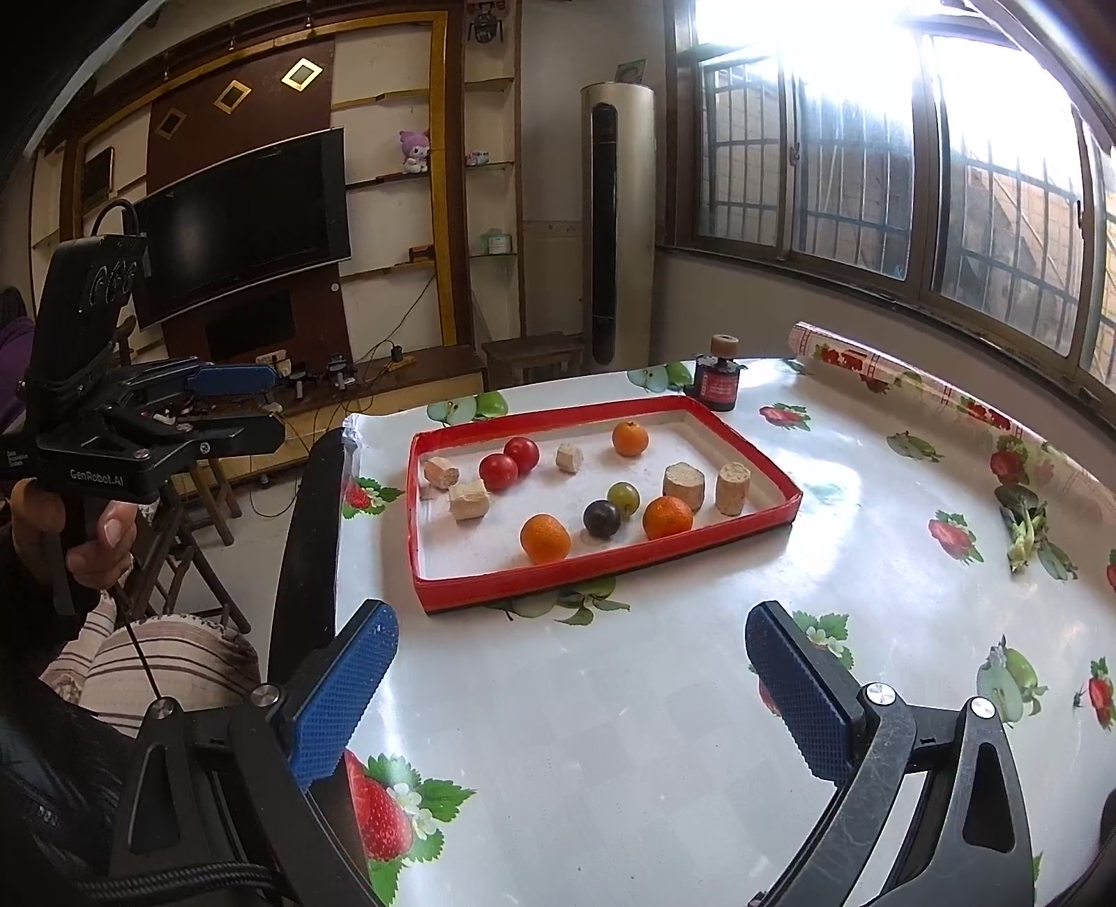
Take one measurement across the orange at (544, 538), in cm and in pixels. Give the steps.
Real size ~ 3.0 cm
Edges: (525, 552), (564, 526)
Apparent size = sqrt((564 - 525)**2 + (552 - 526)**2) = 47 px
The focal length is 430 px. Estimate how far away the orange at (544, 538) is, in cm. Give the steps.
Distance from the camera = focal length * real size / apparent size = 430 * 3.0 / 47 = 27.4 cm
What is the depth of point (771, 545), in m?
0.305
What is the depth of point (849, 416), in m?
0.504
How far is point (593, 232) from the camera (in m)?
1.802
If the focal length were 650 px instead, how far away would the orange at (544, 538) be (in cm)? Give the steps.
Distance from the camera = focal length * real size / apparent size = 650 * 3.0 / 47 = 41.5 cm
